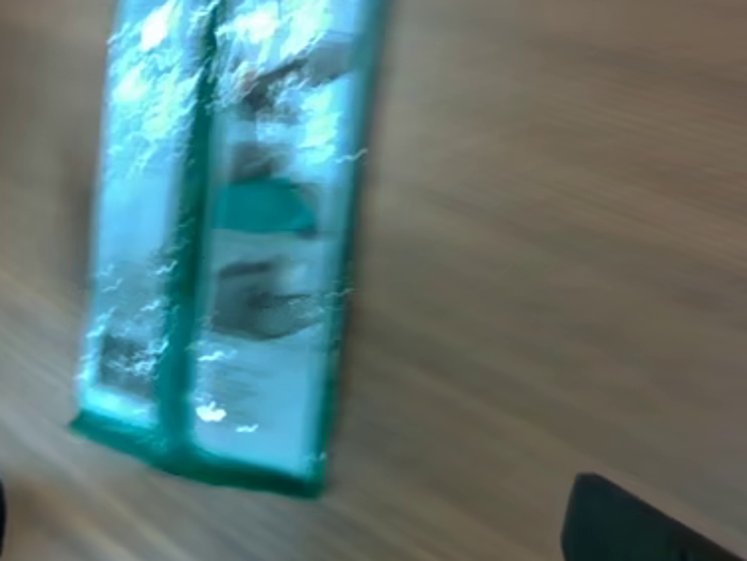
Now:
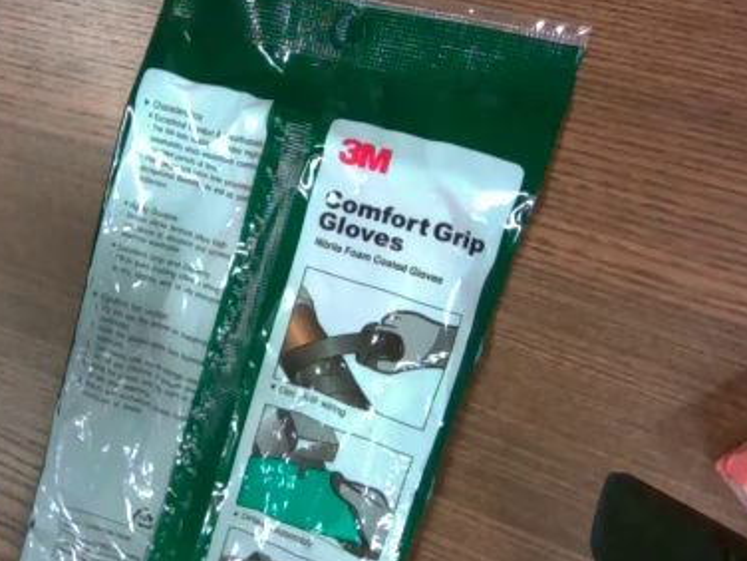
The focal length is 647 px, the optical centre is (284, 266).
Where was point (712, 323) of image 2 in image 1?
out of view
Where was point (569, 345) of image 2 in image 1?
[689, 314]
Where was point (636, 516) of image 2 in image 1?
on the gripper
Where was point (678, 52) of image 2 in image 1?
out of view
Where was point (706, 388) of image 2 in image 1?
out of view
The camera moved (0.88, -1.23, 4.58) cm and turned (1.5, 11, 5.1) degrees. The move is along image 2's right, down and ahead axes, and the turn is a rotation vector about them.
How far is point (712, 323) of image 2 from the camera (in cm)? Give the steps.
Same point in image 1: out of view, so can't triangulate
Depth by eye ≈ 18.7 cm
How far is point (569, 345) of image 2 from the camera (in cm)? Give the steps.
Same point in image 1: (689, 314)
Lens distortion: small
With the camera's turn undone = (689, 314) rotated by (-1.5, -11, -5.1) degrees = (537, 298)
Parallax in y = 298 − 345 = -47 px
Pixels from centre = 298 − 266 = 32 px
Depth = (focal length × move down − pixels from centre × move ahead) / parallax = (647 × (-1.23) − 32 × 4.58) / (-47) = (-795.81 − 146.56) / (-47) = -942.37 / (-47) = 20.1 cm
